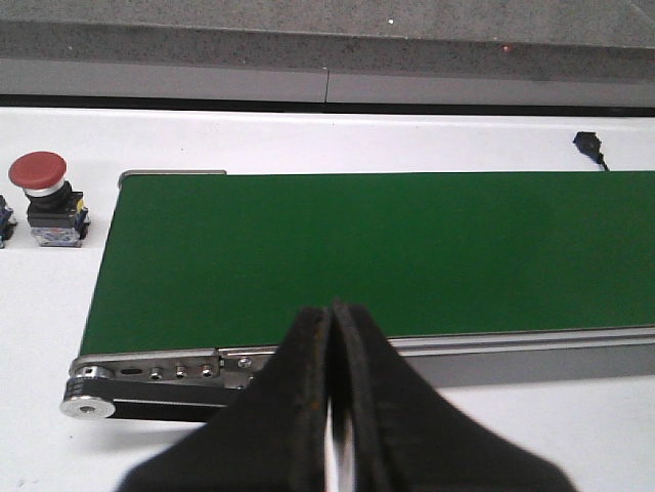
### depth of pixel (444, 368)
Somewhere near 14.8 in.

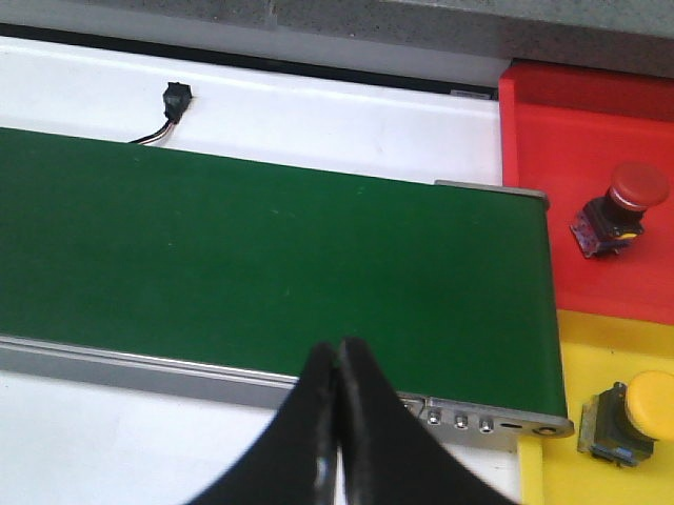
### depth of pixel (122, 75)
Somewhere near 19.7 in.

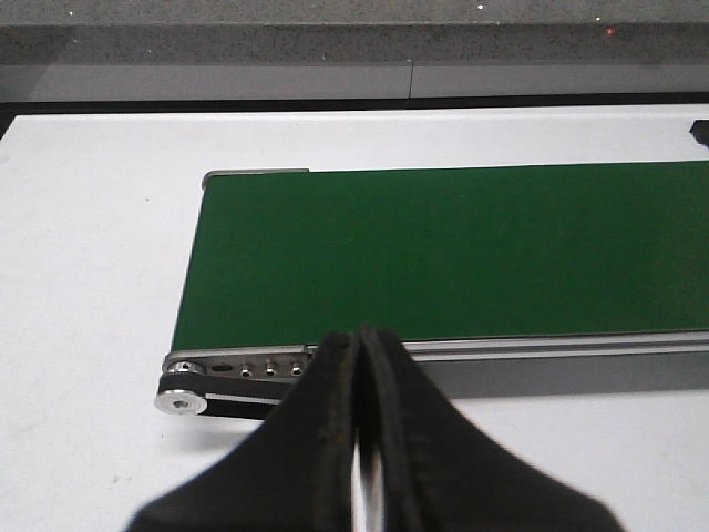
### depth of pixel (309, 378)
Somewhere near 3.5 in.

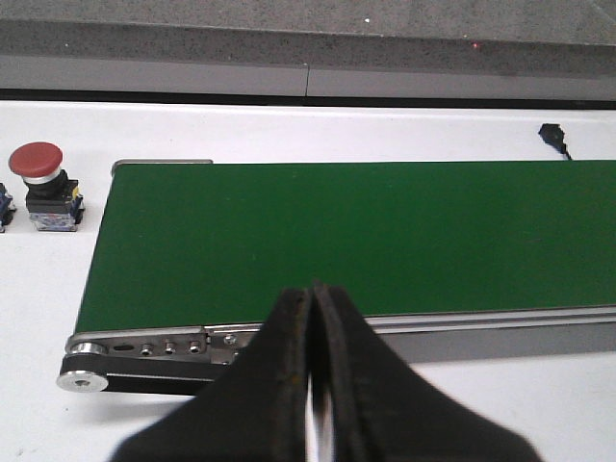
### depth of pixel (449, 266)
Somewhere near 13.6 in.

